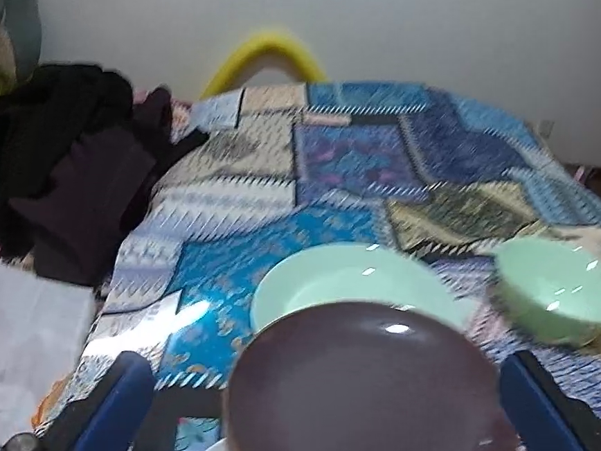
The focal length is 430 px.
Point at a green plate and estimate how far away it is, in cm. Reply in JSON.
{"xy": [332, 273], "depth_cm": 39.5}
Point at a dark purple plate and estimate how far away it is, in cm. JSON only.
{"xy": [367, 414], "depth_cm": 25.4}
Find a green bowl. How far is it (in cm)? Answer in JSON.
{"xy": [559, 292], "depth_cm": 37.4}
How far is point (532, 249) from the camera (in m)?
0.386
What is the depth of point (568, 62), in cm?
152.6
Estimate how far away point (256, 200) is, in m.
0.548
